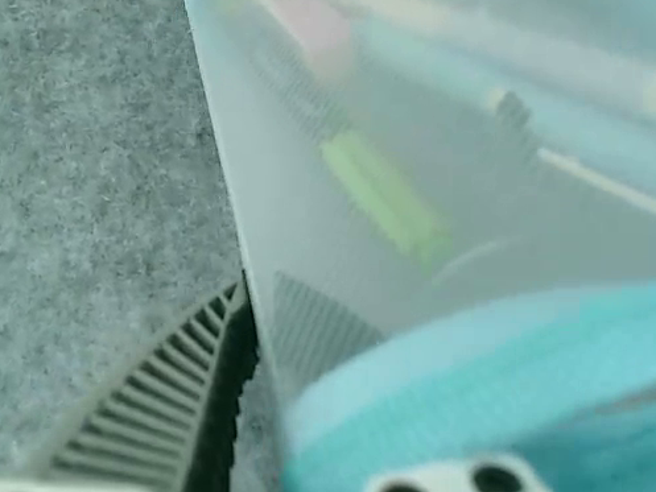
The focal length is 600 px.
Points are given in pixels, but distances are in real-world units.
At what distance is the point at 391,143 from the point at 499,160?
0.102 feet

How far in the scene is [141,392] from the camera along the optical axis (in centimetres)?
9.7

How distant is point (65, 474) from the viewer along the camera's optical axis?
81mm

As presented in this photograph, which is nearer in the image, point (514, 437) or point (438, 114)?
point (514, 437)

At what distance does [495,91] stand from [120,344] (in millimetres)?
145

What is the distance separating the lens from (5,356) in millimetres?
200

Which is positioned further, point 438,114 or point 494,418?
point 438,114

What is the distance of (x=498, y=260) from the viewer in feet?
0.51

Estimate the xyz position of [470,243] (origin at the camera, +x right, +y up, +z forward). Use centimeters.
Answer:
(3.7, 0.1, 15.7)

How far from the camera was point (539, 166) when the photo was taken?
0.17m

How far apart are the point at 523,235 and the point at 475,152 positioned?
2.9 centimetres

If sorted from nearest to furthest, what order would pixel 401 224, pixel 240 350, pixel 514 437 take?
pixel 514 437 < pixel 240 350 < pixel 401 224

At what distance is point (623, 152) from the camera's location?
0.17m

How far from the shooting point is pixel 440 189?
166 millimetres

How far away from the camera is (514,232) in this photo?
159 mm

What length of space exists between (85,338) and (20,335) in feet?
0.07

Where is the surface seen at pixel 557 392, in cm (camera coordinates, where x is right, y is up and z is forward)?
(3.2, -2.0, 8.5)

